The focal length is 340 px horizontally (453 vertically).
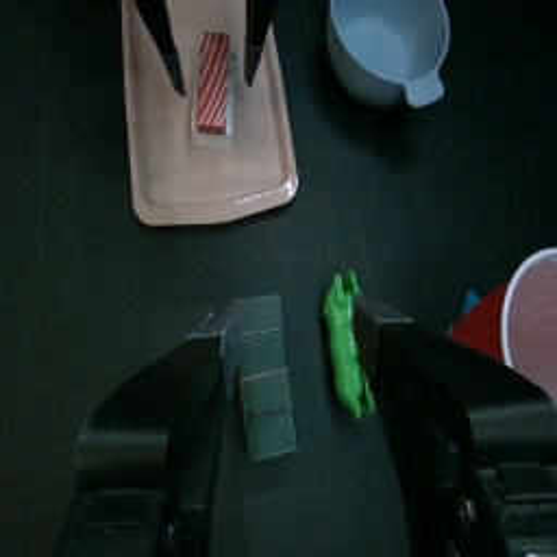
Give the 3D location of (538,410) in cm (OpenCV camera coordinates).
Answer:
(4.1, 1.6, 5.4)

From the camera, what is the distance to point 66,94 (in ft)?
1.03

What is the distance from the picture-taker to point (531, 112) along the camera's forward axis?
395 mm

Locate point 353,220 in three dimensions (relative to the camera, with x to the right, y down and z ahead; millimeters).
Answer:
(69, -39, 322)

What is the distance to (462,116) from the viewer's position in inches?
14.91

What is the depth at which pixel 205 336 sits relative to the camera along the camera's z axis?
90 millimetres

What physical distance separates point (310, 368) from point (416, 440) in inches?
8.17

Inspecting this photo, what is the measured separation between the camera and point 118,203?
0.29 metres

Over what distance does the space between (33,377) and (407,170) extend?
1.163 feet

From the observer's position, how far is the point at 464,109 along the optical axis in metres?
0.38

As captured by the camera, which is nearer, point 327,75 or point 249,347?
point 249,347

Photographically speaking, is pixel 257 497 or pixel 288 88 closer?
pixel 257 497

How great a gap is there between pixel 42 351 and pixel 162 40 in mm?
195

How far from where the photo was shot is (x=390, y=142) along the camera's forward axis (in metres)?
0.35

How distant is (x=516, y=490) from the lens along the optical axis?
1.97 inches

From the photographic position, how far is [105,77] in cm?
32.3

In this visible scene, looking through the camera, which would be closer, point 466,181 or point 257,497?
point 257,497

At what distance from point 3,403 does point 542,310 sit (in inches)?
15.41

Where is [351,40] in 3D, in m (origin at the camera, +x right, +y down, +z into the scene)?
(0.078, -0.194, 0.372)

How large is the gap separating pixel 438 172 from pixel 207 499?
353 millimetres

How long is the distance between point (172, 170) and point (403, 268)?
221 millimetres
